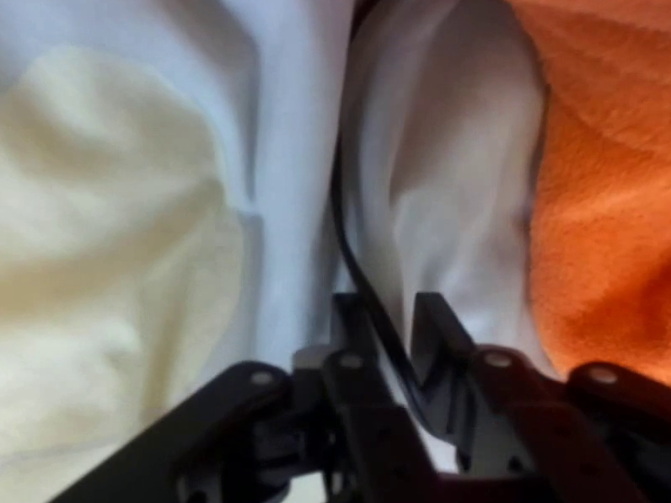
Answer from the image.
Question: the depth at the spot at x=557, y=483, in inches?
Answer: Depth: 3.5 inches.

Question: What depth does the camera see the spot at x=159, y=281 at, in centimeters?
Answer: 16.5 centimeters or so.

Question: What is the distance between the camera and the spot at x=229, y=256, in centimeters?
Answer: 17.2 centimeters.

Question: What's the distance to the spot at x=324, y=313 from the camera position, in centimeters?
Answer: The depth is 18.4 centimeters.

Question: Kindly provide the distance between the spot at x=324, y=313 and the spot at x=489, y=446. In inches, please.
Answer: It comes to 3.0 inches.

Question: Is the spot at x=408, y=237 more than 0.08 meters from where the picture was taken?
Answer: Yes.

